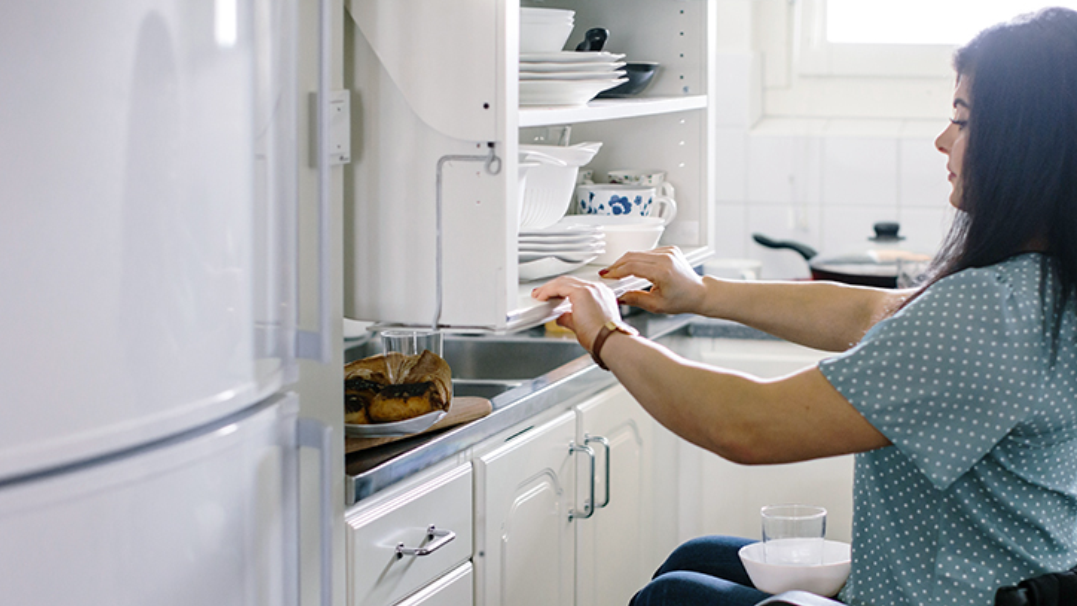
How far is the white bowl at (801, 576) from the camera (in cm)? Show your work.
Edges: (741, 562), (850, 562)
True size ~ 12.9 cm
Size in pixels = 850 - 741 = 109 px
Focal length ~ 1500 px
Distance = focal length * true size / size in pixels = 1500 * 12.9 / 109 = 177.5 cm
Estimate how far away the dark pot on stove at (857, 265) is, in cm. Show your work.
Edges: (752, 235), (930, 259)
True size ~ 35.0 cm
Size in pixels = sqrt((930 - 752)**2 + (259 - 235)**2) = 180 px
Distance = focal length * true size / size in pixels = 1500 * 35.0 / 180 = 291.7 cm
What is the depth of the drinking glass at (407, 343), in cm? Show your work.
Edges: (380, 340), (442, 341)
True size ~ 8.2 cm
Size in pixels = sqrt((442 - 380)**2 + (341 - 340)**2) = 62 px
Distance = focal length * true size / size in pixels = 1500 * 8.2 / 62 = 198.4 cm
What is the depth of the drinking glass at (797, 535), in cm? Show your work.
Edges: (762, 534), (825, 534)
True size ~ 7.8 cm
Size in pixels = 825 - 762 = 63 px
Distance = focal length * true size / size in pixels = 1500 * 7.8 / 63 = 185.7 cm
